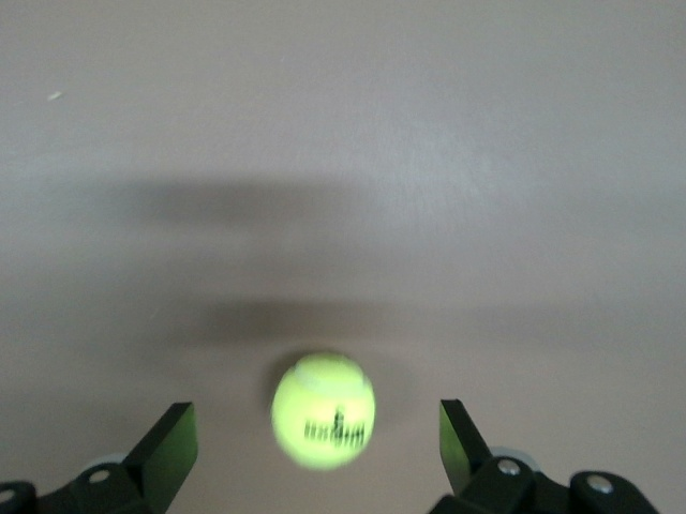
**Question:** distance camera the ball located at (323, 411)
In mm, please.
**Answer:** 252 mm.

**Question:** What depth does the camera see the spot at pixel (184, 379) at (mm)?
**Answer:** 310 mm.

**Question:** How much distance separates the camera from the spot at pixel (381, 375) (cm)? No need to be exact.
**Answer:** 31 cm.

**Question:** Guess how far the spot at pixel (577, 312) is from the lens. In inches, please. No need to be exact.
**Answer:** 12 in.

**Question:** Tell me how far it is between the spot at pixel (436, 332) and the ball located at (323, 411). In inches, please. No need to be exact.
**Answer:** 4 in.

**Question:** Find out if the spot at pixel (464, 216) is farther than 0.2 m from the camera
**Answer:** Yes.

